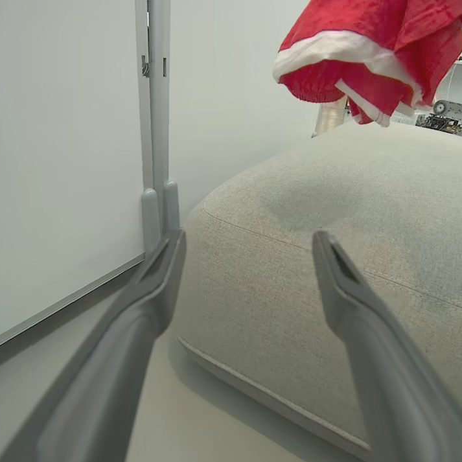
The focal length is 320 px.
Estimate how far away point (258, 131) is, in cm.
104.2
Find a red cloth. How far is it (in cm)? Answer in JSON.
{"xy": [370, 49], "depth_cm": 28.0}
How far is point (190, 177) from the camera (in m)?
0.812
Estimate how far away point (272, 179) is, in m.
0.487
